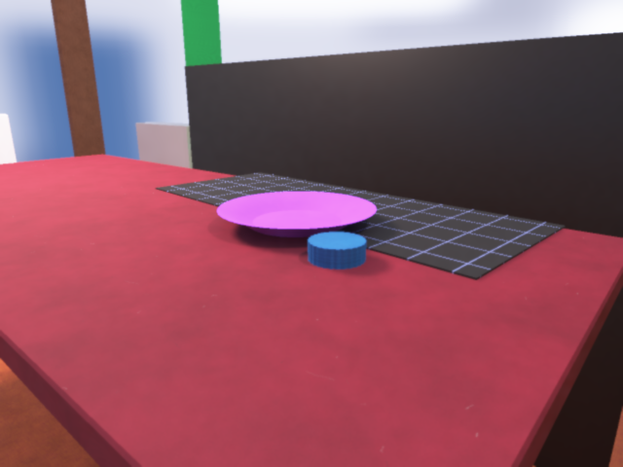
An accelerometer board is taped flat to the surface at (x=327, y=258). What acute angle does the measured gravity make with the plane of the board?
~0°.
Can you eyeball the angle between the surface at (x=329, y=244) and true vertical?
~89°.
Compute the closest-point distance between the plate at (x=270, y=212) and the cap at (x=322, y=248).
~0.7 cm.
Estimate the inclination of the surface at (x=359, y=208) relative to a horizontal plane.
~25°.
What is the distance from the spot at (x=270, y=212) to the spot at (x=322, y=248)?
~20.3 cm.
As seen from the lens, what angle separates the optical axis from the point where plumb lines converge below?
~73°.
